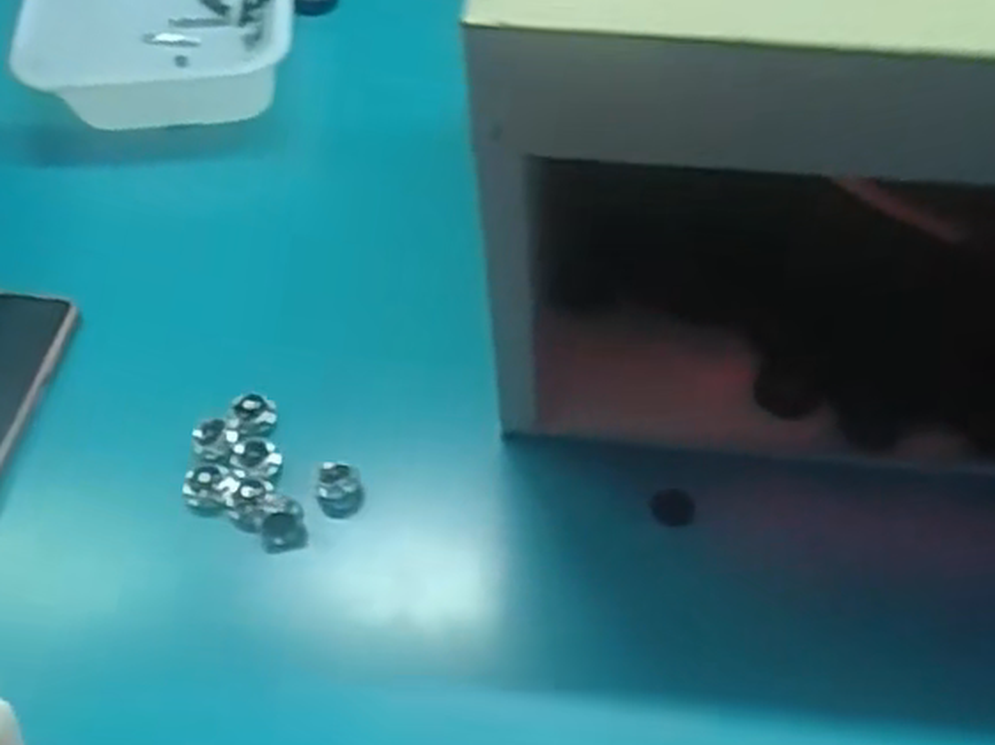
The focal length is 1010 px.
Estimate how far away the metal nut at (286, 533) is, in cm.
53.3
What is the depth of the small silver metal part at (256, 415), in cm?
57.6
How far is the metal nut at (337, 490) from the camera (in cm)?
55.0
